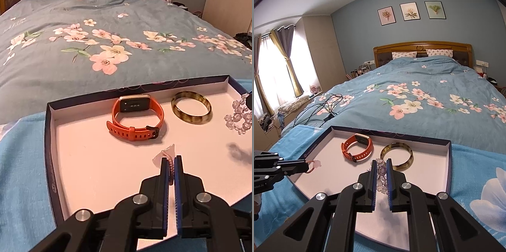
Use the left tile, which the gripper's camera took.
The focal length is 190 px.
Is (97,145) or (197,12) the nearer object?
(97,145)

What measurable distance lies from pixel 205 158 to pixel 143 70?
1.028 ft

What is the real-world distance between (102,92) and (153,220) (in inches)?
7.53

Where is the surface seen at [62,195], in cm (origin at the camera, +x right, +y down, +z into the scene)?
(-6.7, 6.9, 17.1)

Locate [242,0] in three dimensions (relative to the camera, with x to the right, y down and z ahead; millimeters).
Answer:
(1195, -1403, 1381)

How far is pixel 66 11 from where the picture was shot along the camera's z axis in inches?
34.08

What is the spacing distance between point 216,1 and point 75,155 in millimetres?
2540

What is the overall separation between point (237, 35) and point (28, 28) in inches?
67.83

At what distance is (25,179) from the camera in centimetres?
18.0

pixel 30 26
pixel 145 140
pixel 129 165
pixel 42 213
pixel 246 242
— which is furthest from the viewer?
pixel 30 26

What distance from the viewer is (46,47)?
475 millimetres

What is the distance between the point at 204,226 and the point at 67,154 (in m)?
0.174

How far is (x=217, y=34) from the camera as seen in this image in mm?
802

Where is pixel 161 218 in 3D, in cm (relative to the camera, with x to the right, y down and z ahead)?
(1.3, 4.0, 7.3)

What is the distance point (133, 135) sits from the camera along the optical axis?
0.693 ft

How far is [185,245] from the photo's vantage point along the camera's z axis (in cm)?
13.7

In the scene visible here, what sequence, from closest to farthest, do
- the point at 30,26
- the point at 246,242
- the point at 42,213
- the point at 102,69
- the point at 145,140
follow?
the point at 246,242, the point at 42,213, the point at 145,140, the point at 102,69, the point at 30,26

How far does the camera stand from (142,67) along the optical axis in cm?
46.1

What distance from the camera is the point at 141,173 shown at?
19.2 centimetres

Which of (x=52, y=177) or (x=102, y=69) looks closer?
(x=52, y=177)

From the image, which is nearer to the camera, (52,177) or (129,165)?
(52,177)

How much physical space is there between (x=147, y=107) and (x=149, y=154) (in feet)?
0.230

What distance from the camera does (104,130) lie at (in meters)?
0.230
